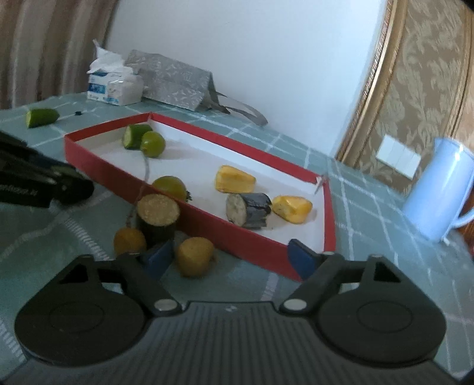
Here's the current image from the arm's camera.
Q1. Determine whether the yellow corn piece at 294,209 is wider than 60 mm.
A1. nope

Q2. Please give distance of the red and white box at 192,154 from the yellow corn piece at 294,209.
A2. roughly 174 mm

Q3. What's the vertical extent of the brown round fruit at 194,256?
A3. roughly 25 mm

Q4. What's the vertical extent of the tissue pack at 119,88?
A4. roughly 69 mm

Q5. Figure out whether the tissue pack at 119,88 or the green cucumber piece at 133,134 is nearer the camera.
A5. the green cucumber piece

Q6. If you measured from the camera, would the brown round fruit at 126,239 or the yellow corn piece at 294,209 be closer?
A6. the brown round fruit

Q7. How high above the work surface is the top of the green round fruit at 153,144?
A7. roughly 33 mm

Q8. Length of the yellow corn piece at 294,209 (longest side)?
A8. roughly 45 mm

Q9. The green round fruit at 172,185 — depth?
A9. roughly 194 mm

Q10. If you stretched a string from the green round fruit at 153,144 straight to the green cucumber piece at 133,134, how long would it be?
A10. roughly 37 mm

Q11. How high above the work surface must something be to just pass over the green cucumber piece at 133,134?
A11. roughly 33 mm

